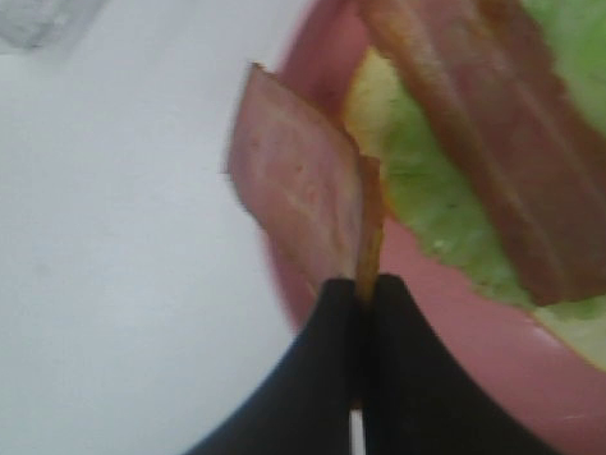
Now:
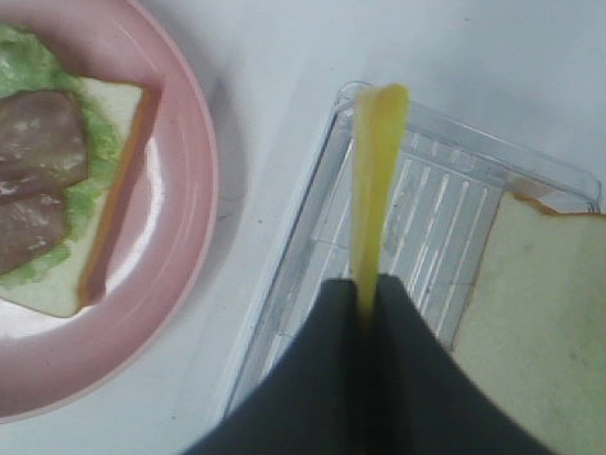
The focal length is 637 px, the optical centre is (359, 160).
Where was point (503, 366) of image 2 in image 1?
out of view
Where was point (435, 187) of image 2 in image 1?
out of view
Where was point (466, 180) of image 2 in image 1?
out of view
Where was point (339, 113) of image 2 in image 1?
out of view
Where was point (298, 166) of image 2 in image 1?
out of view
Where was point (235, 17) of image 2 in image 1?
out of view
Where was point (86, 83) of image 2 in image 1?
out of view
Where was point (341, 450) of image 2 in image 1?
on the gripper
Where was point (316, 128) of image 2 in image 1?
out of view
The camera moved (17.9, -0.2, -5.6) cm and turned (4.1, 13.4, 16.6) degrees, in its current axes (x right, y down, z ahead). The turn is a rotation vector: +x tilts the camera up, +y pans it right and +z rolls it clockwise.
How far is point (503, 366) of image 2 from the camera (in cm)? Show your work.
Match in image 1: out of view, so can't triangulate
Depth by eye ≈ 28.5 cm
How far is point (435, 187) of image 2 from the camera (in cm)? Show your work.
Match in image 1: out of view, so can't triangulate
Depth by eye ≈ 33.5 cm
